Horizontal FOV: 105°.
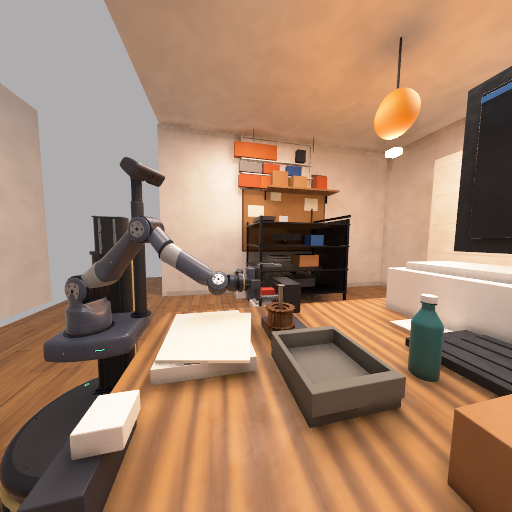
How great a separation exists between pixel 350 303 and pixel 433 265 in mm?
348

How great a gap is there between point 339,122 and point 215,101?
2.018 m

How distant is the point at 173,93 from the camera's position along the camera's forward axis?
2.623 metres

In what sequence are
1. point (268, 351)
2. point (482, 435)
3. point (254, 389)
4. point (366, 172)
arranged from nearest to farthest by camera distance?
point (482, 435)
point (254, 389)
point (268, 351)
point (366, 172)

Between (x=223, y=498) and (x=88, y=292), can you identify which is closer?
(x=223, y=498)

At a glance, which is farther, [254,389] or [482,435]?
[254,389]

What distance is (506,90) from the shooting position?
1.965 ft

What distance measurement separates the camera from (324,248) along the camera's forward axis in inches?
144.83

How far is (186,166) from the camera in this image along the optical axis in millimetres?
3470

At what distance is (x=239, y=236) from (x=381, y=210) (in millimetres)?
3349

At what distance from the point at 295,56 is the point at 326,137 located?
6.131 feet

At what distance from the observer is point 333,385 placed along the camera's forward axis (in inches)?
12.40

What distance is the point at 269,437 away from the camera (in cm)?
29.2

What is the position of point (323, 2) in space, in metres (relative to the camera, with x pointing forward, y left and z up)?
(1.607, -0.558, 2.095)

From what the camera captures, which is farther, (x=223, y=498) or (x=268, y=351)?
(x=268, y=351)

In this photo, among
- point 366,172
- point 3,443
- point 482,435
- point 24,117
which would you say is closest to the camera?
point 482,435

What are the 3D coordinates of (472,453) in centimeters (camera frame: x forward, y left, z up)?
(21.4, -23.8, -21.7)

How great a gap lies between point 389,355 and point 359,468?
330 mm

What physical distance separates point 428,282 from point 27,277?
446.8cm

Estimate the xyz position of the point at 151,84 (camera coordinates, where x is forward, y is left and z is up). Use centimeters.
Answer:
(247.4, 133.0, 218.2)

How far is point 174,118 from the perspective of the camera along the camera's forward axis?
3.164 metres

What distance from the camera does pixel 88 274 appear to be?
2.387ft

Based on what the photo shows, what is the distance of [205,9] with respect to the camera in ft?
5.458
